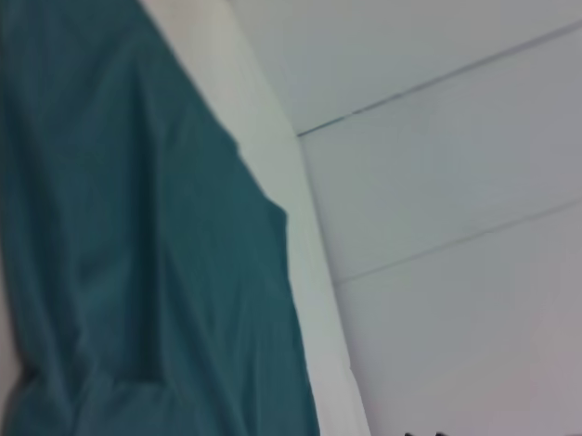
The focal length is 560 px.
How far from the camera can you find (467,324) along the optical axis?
971mm

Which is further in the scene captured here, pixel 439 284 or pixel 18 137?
pixel 439 284

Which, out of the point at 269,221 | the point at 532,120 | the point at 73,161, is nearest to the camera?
the point at 73,161

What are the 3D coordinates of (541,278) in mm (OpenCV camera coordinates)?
(420, 102, 961)

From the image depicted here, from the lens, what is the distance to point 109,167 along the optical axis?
0.384m

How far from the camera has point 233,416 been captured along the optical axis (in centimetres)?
40.3

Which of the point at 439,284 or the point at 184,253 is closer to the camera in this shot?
the point at 184,253

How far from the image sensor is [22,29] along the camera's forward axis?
1.115 feet

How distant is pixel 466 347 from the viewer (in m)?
0.954

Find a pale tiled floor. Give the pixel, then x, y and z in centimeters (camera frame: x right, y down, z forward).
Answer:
(459, 181), at (32.6, -7.1, 110.0)

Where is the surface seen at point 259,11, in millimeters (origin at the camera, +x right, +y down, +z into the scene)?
(-57, -371, 1023)

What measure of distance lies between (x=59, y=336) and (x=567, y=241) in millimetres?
919

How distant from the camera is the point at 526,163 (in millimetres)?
1068

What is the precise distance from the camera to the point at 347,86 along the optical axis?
119.4 cm

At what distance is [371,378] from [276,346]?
444mm

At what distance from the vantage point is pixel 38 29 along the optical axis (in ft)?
1.171

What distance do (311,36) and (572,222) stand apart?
1.887ft

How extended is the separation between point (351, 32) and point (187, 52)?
1.668ft
